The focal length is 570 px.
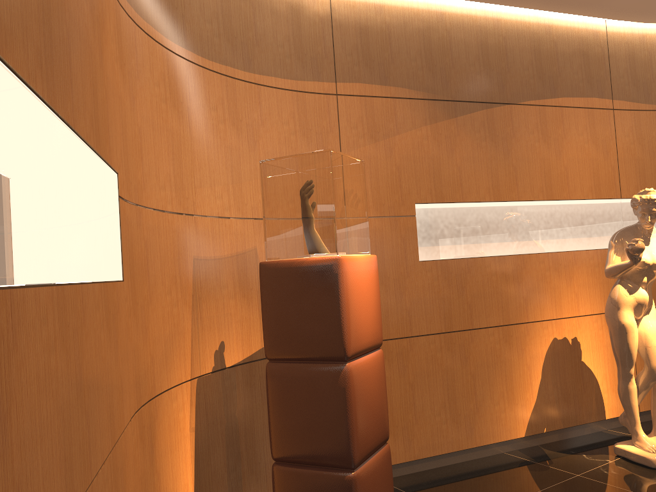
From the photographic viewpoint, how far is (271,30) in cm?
359

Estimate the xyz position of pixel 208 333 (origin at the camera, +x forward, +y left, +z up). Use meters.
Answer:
(3.00, 0.63, -0.46)

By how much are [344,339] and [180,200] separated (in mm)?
1084

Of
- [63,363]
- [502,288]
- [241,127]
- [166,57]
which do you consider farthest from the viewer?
[502,288]

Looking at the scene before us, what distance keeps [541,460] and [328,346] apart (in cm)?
227

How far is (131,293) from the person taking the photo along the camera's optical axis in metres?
2.24

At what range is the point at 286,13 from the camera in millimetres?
3669

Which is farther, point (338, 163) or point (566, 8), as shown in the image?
point (566, 8)

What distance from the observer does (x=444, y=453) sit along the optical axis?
13.0 feet

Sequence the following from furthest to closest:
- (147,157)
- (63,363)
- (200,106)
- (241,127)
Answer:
(241,127) > (200,106) > (147,157) > (63,363)

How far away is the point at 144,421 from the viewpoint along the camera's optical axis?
7.62ft

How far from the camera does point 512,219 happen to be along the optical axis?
4.28 meters

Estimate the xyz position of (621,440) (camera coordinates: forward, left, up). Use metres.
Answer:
(4.28, -2.21, -1.47)

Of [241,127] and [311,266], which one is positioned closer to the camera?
[311,266]

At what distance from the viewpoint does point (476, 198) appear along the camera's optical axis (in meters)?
4.16

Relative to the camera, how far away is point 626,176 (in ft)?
15.5

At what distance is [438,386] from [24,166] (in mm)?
3354

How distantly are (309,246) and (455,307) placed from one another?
1.73m

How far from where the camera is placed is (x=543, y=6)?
4297mm

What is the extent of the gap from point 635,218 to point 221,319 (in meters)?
3.59

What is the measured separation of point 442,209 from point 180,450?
2.39m

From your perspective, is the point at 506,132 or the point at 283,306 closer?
the point at 283,306

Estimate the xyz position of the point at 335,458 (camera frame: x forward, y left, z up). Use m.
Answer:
(2.59, -0.03, -0.97)
